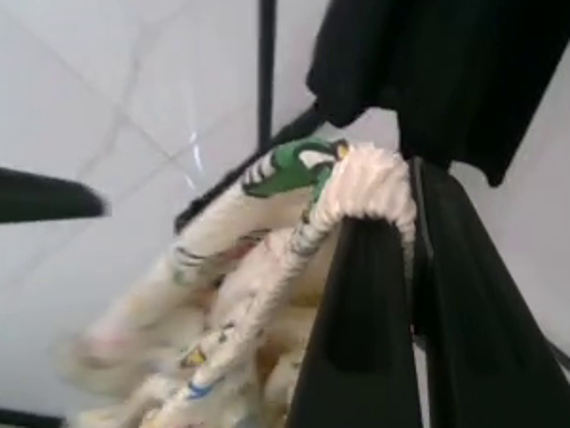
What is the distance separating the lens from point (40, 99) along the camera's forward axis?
1186 mm

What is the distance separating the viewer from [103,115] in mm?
1181

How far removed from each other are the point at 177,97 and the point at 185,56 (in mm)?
105

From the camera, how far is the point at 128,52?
1252 millimetres

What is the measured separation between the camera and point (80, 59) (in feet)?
4.049

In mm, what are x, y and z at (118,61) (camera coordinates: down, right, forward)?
(-298, -322, 1240)

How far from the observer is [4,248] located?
104.9cm

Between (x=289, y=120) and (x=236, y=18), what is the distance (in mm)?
280

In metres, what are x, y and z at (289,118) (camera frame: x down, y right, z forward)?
(-0.185, 0.011, 1.202)

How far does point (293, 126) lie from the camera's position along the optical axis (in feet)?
3.804

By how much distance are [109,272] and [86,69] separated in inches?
16.86

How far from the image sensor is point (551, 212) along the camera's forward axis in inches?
44.64

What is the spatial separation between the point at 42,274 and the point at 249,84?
1.688ft

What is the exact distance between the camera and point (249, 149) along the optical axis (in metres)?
1.171

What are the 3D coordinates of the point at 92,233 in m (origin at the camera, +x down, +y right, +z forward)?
(0.031, -0.319, 1.071)

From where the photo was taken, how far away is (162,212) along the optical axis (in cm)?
109.9

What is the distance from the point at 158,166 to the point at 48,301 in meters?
0.293
